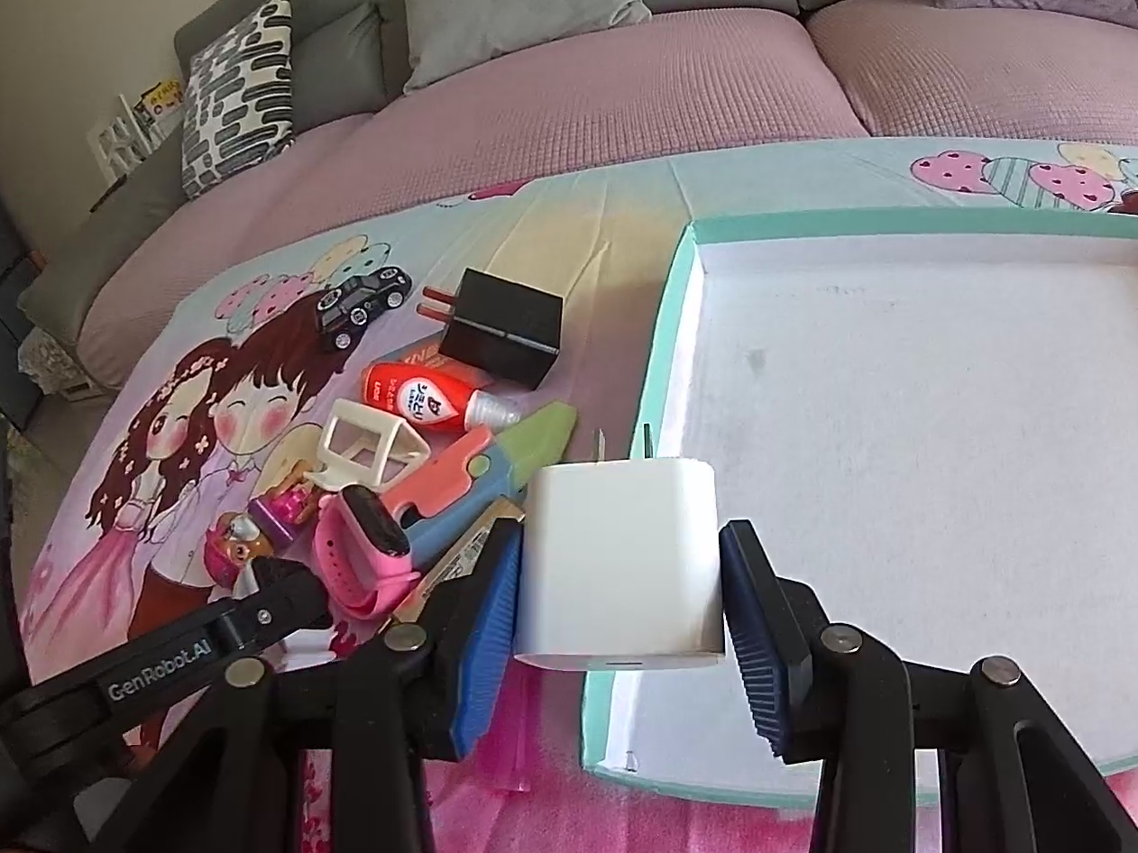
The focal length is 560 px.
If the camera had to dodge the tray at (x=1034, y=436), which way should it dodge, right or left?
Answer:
Left.
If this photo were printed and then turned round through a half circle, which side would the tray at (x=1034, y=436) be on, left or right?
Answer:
Left.
